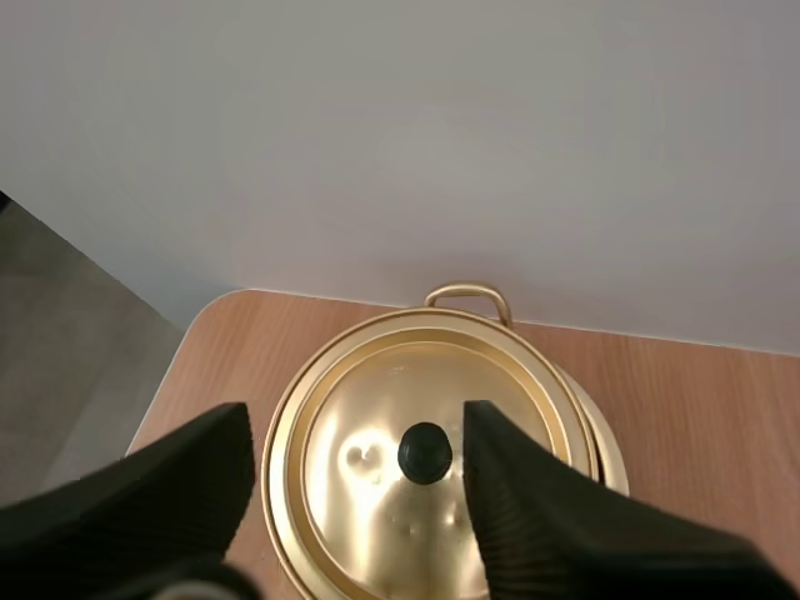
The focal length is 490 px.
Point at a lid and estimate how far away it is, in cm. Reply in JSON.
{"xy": [365, 506], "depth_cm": 24.3}
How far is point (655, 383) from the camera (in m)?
0.323
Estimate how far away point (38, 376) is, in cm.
135.2
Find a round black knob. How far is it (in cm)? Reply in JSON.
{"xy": [423, 453], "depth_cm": 23.6}
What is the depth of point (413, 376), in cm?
27.7
